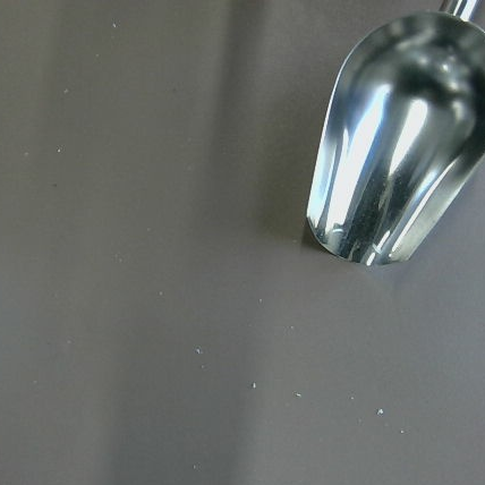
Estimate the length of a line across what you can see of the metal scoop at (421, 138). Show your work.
Physical size ≈ 9.3 cm
Edge pixels: (337, 83), (472, 171)
Size in the image = √((472 − 337)² + (171 − 83)²) = 161 px
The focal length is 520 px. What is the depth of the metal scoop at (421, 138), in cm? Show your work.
Depth = focal length × physical size ÷ size in the image = 520 × 9.3 ÷ 161 = 30.0 cm
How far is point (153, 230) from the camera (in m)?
0.354
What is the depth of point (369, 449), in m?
0.329
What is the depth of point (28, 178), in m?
0.367
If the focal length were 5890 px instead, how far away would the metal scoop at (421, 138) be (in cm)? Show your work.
Depth = focal length × physical size ÷ size in the image = 5890 × 9.3 ÷ 161 = 340.2 cm
